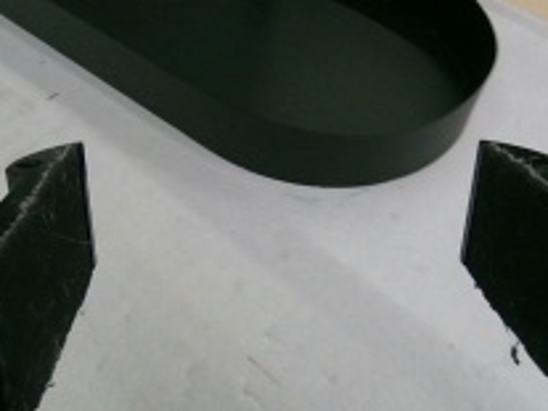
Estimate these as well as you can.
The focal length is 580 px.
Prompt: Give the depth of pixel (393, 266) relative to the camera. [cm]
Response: 21.4

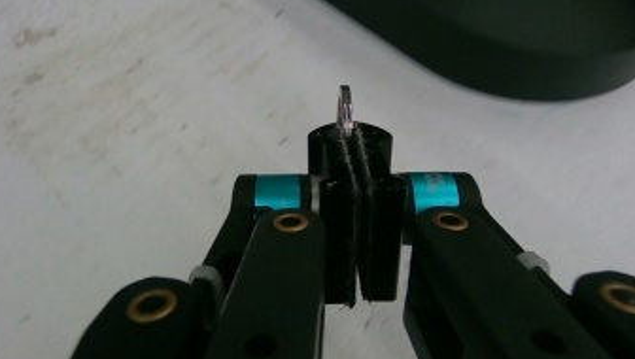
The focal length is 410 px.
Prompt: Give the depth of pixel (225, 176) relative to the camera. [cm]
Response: 16.6

